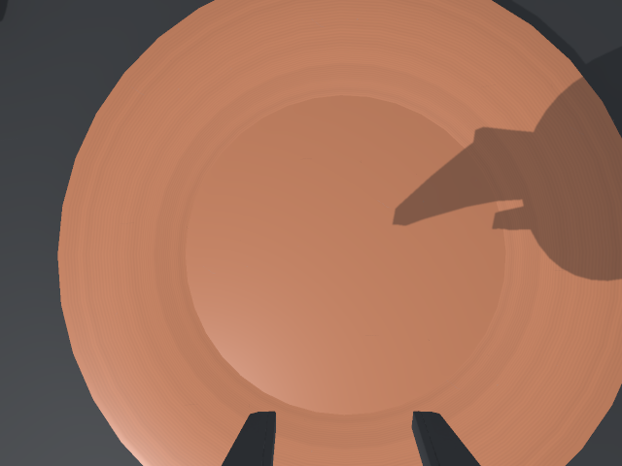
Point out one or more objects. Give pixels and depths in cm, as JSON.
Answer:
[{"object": "plate", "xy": [348, 237], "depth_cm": 20.9}]

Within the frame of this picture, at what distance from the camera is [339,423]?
20.5 cm

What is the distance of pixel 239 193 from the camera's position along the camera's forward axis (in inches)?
8.36

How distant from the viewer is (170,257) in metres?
0.211

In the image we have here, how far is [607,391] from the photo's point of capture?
0.188 meters

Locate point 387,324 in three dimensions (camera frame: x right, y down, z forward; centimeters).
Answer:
(3.6, 4.4, 20.6)

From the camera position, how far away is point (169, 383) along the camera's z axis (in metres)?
0.204

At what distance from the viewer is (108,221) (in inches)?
8.10

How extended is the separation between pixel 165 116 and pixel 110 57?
0.050 metres

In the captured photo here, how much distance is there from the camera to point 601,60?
21.0cm

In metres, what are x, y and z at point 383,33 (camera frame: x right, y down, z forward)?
(0.034, -0.094, 0.204)

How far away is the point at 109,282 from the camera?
205 mm

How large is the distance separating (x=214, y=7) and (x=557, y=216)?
18.6cm

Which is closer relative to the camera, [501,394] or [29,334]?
[501,394]

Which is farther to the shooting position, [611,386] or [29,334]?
[29,334]

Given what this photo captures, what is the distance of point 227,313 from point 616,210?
0.184m

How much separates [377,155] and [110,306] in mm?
146
